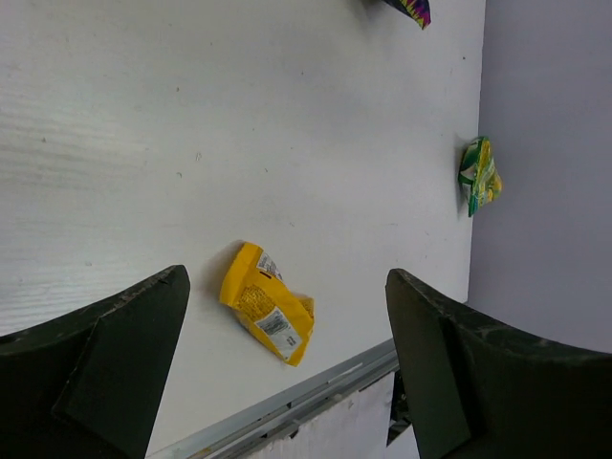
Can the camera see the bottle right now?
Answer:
no
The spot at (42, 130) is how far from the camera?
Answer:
7.5 in
